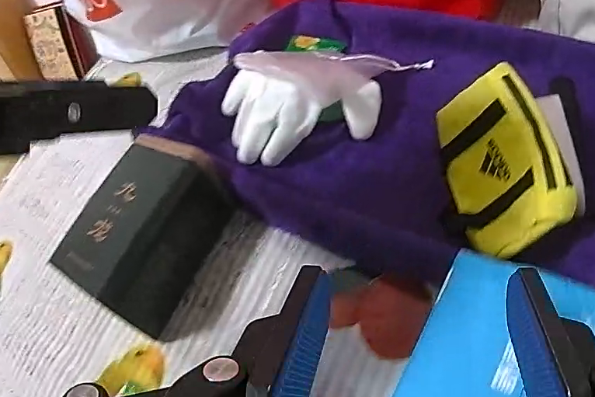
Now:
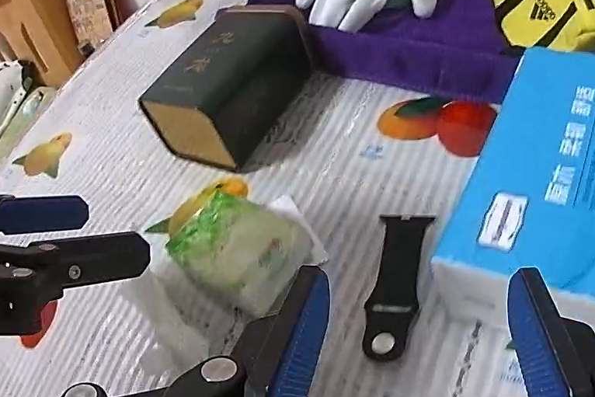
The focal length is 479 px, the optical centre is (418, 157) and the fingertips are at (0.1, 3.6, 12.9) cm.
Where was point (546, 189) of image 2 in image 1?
out of view
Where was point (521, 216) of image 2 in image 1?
out of view
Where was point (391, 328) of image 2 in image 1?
out of view
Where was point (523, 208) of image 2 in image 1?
out of view
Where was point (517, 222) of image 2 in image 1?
out of view
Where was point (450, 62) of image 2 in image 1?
[376, 239]
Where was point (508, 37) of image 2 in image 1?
[453, 192]
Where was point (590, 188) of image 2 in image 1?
out of view
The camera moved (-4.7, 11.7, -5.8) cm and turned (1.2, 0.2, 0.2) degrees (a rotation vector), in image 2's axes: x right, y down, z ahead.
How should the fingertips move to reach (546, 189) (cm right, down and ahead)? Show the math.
In image 1: out of view, so can't triangulate
Depth by eye ≈ 20.1 cm
Right of the camera = (x - centre x) · depth / focal length = (546 - 418) · 20.1 / 479 = 5.4 cm
Down from the camera = (y - centre y) · depth / focal length = (189 - 157) · 20.1 / 479 = 1.3 cm
From the fingertips = (right, down, depth) - fingertips = (5.4, 1.3, 20.1) - (0.1, 3.6, 12.9) = (5.3, -2.3, 7.2) cm
If I closed now, would that point be between the fingertips? no
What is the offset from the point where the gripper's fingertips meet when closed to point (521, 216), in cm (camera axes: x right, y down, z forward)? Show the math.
In image 1: out of view, so can't triangulate
Depth by eye ≈ 19.5 cm
Right of the camera = (x - centre x) · depth / focal length = (521 - 418) · 19.5 / 479 = 4.2 cm
Down from the camera = (y - centre y) · depth / focal length = (216 - 157) · 19.5 / 479 = 2.4 cm
From the fingertips = (right, down, depth) - fingertips = (4.2, 2.4, 19.5) - (0.1, 3.6, 12.9) = (4.1, -1.2, 6.6) cm
If I closed now, would that point be between the fingertips? no
